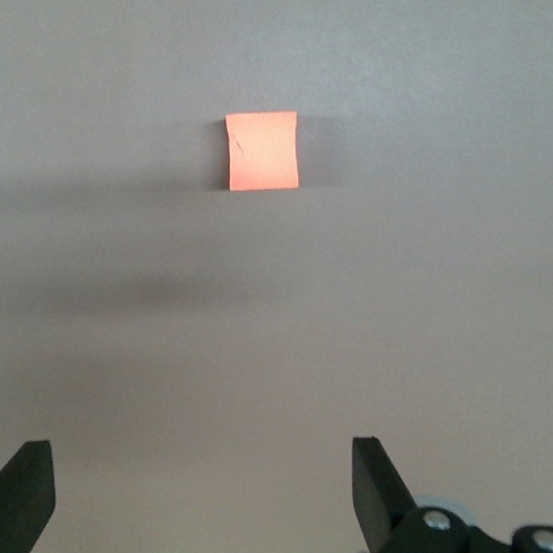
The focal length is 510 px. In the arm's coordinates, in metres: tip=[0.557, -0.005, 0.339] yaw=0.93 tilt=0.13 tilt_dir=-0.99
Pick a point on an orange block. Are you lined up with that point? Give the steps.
Orange block: pixel (260, 150)
Going straight down, the gripper lands at: (238, 238)
Error right in the image ~ 0.021 m
Error up in the image ~ 0.086 m
Image right, in the arm's axes = (cos(yaw), sin(yaw)) = (cos(0.93), sin(0.93)) = (0.598, 0.802)
Image up, in the arm's axes = (-sin(yaw), cos(yaw)) = (-0.802, 0.598)
Move = error right * image right + error up * image up = 0.021 * (0.598, 0.802) + 0.086 * (-0.802, 0.598) = (-0.056, 0.068) m
New position = tip + move = (0.557, -0.005) + (-0.056, 0.068) = (0.501, 0.063) m
Length of the move = sqrt((-0.056)**2 + 0.068**2) = 0.088 m
Lined up (within 0.02 m)? 0.088 >= 0.02, so no
